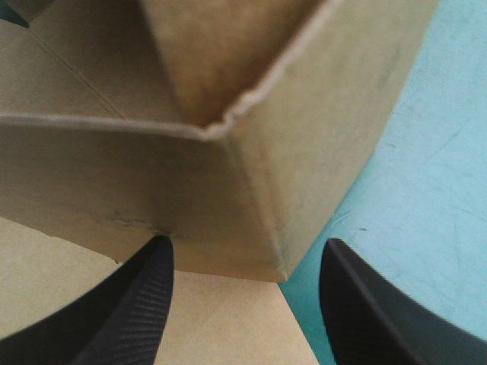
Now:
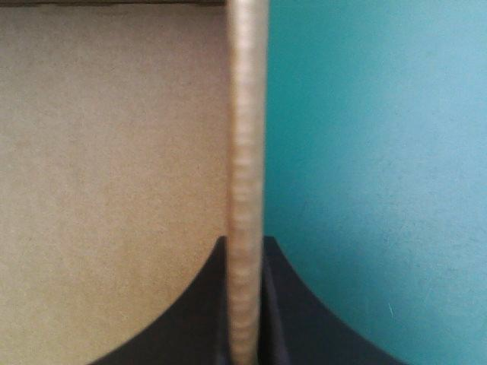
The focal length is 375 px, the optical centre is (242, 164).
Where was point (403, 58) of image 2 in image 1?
out of view
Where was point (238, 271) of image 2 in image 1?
moved
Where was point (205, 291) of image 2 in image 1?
on the gripper
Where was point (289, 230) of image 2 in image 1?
out of view
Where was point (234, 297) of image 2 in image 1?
moved
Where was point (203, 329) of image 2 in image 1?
on the gripper
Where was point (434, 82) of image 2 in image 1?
out of view
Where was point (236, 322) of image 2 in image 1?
moved
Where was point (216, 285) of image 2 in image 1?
on the gripper
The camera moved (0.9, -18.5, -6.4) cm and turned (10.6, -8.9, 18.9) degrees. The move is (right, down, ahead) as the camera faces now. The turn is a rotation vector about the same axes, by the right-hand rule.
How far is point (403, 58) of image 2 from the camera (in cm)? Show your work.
In image 1: out of view, so can't triangulate
Depth ≈ 38.0 cm
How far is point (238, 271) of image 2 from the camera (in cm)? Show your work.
In image 1: it moved, so can't triangulate
Depth ≈ 7.8 cm
